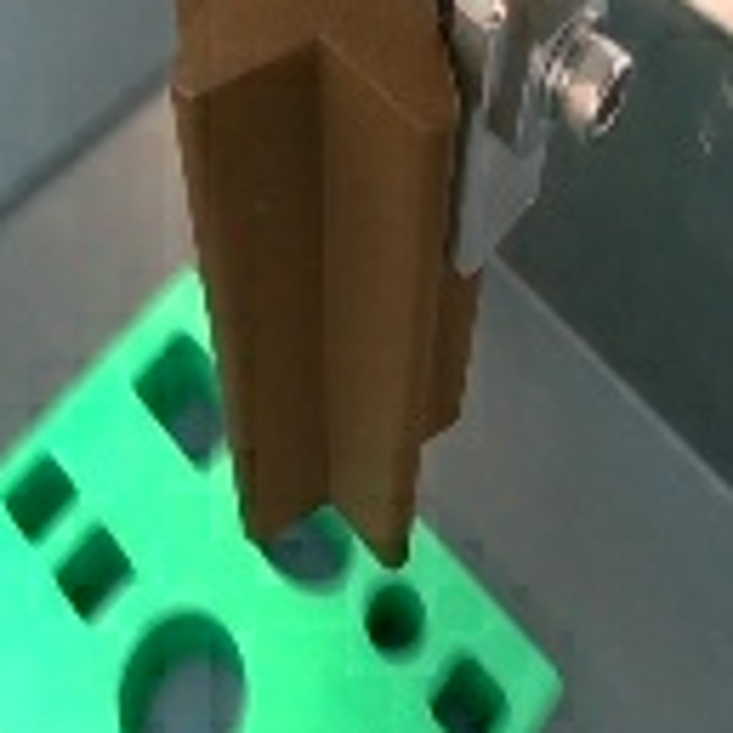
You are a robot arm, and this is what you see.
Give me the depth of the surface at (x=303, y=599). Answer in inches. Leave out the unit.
15.0
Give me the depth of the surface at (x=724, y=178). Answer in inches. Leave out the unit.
15.2
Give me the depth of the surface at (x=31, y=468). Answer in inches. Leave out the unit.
15.8
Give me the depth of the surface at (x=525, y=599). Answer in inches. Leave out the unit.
17.2
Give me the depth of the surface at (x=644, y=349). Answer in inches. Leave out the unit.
18.4
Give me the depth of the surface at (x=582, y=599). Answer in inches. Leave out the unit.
17.3
